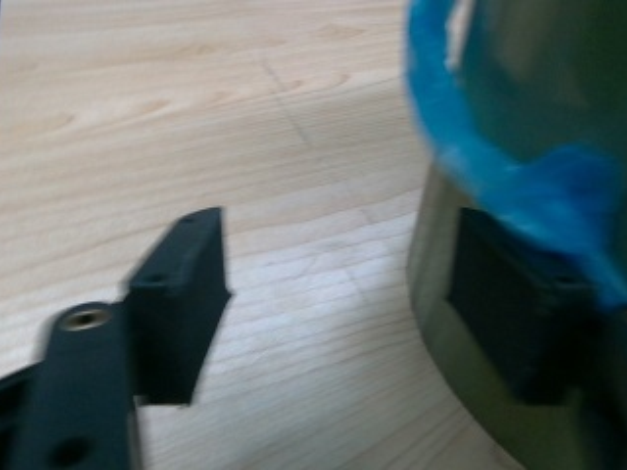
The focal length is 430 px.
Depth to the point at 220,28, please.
The point at 220,28 sits about 31.0 cm away.

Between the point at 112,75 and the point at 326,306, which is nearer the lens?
the point at 326,306

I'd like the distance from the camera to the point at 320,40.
Somewhere near 31.0 cm.

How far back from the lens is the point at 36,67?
The depth is 25.4 cm.

